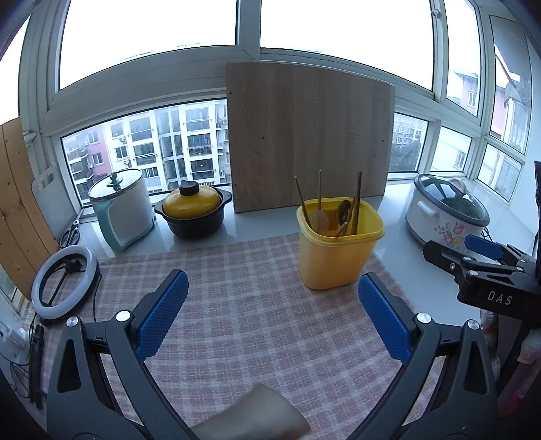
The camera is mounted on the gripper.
Operator: camera to the spot at pixel [229, 266] distance pls
Answer in a sentence.
Robot: The spot at pixel [229, 266] sits about 0.42 m away.
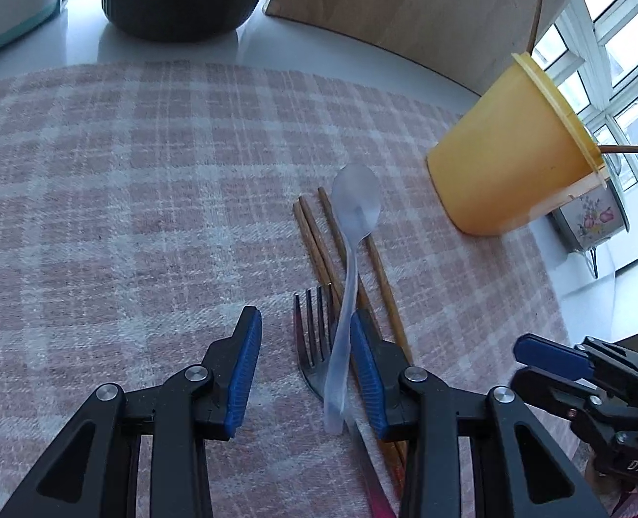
Operator: camera to the spot at pixel [60, 222] distance pls
Answer in a sentence.
Robot: The spot at pixel [60, 222] sits about 0.10 m away.
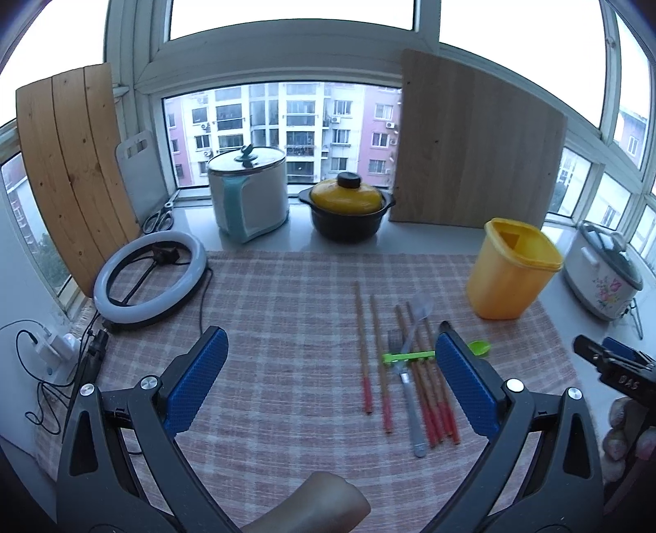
Operator: camera to the spot at pixel [146, 205] distance pls
Answer in a sentence.
Robot: The spot at pixel [146, 205] sits about 0.53 m away.
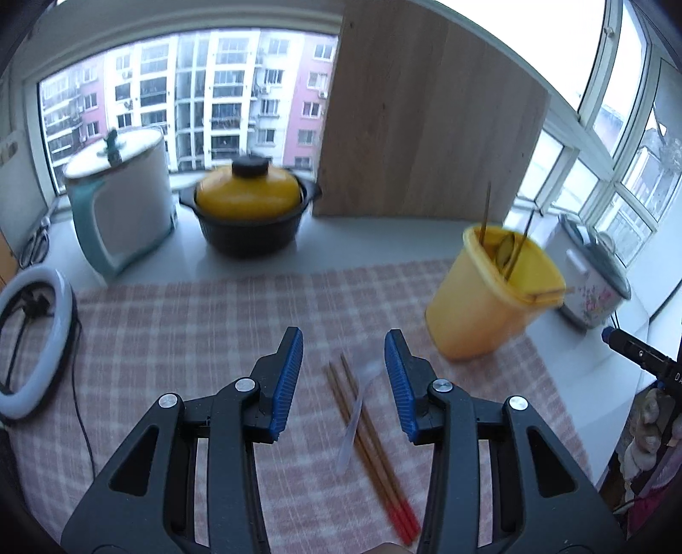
Operator: camera to the spot at pixel [159, 281] distance pls
Answer in a sentence.
Robot: The spot at pixel [159, 281] sits about 0.29 m away.
